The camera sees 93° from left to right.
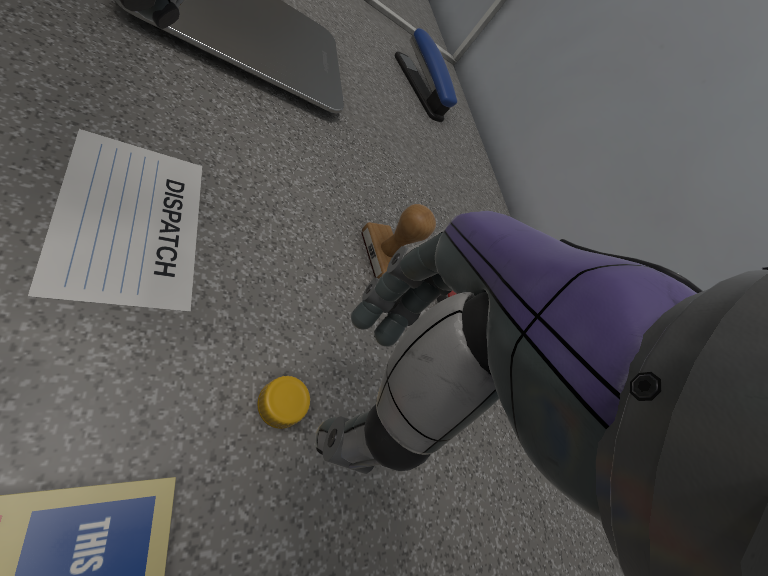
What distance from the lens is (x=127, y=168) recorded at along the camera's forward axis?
0.253 meters

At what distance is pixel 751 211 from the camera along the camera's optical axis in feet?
1.178

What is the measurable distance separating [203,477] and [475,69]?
2.660 ft

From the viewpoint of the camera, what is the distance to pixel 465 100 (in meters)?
0.727

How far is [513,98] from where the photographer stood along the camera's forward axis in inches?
25.04

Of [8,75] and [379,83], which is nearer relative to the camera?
[8,75]

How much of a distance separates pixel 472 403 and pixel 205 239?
0.778 feet

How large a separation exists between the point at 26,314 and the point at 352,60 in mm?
500

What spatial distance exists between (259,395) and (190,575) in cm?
9.1

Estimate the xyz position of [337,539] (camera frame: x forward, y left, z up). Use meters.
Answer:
(0.221, 0.028, -0.153)

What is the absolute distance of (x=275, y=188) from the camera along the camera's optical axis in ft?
1.064

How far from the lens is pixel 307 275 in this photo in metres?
0.300

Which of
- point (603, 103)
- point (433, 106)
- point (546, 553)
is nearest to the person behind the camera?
point (546, 553)

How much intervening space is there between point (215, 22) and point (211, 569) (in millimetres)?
442

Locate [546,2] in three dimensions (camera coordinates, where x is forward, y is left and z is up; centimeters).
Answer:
(61.3, -27.4, 48.1)

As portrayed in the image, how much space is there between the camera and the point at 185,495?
189mm

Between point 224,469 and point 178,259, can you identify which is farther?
point 178,259

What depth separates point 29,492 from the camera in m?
0.156

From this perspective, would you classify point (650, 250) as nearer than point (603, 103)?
Yes

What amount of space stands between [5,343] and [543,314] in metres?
0.240

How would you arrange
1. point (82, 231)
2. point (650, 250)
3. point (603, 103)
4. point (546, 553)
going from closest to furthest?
point (82, 231)
point (546, 553)
point (650, 250)
point (603, 103)

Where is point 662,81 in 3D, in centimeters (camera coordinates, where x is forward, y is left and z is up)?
(44.5, -34.1, 25.2)

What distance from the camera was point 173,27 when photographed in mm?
318
